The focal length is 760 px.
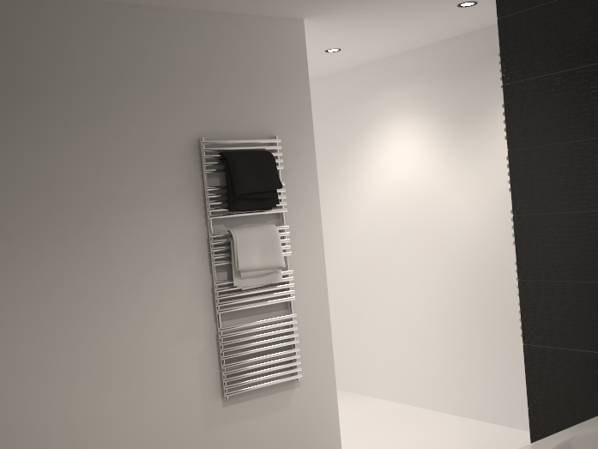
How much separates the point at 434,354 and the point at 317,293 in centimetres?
159

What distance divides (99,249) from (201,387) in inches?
33.3

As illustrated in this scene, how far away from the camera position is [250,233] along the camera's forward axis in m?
3.78

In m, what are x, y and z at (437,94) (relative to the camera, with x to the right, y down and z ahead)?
(0.92, -0.87, 5.13)

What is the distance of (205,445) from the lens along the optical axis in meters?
3.67

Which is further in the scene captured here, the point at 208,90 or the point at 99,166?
the point at 208,90

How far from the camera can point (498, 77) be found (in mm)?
4734

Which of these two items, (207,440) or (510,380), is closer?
(207,440)

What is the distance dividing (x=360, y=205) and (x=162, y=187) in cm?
251

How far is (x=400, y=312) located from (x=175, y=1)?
2958 millimetres

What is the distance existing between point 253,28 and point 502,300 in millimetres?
2325

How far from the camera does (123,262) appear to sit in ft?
11.3

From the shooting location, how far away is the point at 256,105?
3.92 meters

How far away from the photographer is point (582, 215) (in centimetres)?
303

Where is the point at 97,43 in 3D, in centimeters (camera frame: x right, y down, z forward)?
(-91, -81, 341)

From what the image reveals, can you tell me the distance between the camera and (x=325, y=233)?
20.3 ft

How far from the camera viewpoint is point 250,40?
3916 mm

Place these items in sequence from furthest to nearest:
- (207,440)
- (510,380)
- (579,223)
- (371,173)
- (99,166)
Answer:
(371,173) > (510,380) > (207,440) > (99,166) > (579,223)

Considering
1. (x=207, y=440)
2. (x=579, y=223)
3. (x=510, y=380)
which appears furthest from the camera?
(x=510, y=380)

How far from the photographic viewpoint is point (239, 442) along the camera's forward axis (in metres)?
3.79

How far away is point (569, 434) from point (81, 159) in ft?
7.40

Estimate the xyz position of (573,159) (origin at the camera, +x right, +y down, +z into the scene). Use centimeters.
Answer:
(109, -26, 304)

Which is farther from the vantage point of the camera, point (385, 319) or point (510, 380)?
point (385, 319)
